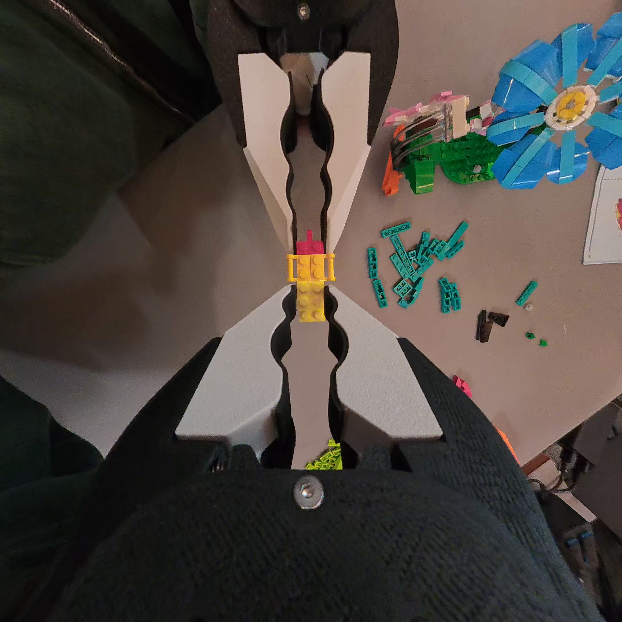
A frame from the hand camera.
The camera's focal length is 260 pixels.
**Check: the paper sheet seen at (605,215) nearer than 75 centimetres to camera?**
yep

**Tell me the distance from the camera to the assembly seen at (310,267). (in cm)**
15.5

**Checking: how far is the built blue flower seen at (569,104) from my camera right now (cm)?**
20.0

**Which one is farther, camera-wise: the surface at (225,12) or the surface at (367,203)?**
surface at (367,203)

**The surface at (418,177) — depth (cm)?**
22.6

